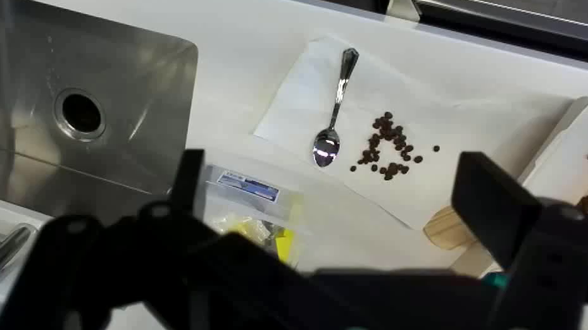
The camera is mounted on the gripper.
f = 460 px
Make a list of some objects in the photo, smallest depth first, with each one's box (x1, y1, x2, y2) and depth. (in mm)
- white paper sheet: [254, 37, 532, 229], 596 mm
- metal spoon: [313, 48, 359, 167], 639 mm
- clear plastic container: [204, 165, 310, 267], 698 mm

